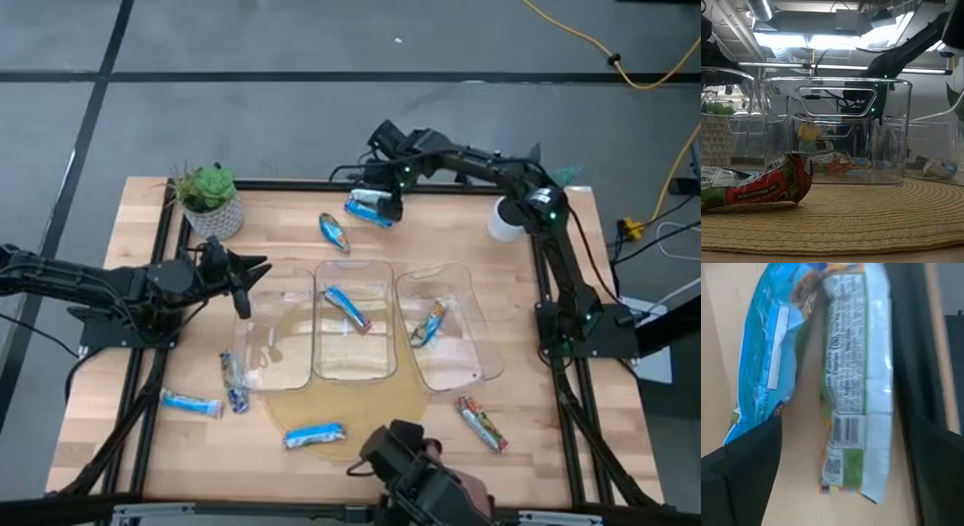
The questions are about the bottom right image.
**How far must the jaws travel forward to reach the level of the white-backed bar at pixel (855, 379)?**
2.0 cm.

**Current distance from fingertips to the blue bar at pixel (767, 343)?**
5.8 cm.

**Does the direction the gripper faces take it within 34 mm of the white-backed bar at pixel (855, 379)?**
Yes.

